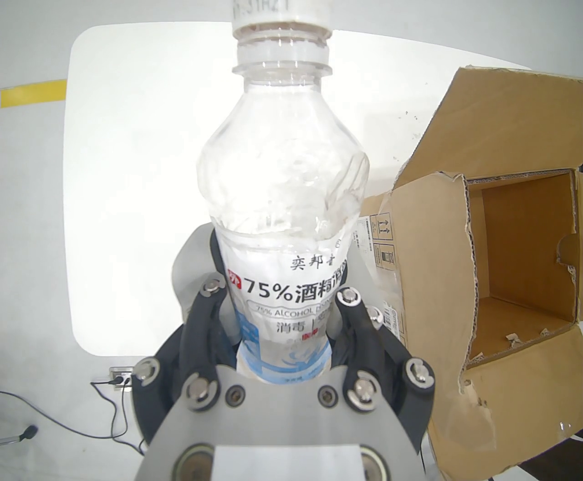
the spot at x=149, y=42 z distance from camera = 35 cm
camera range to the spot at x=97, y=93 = 35 cm
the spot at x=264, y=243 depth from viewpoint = 7 cm
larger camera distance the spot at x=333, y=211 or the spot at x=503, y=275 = the spot at x=503, y=275
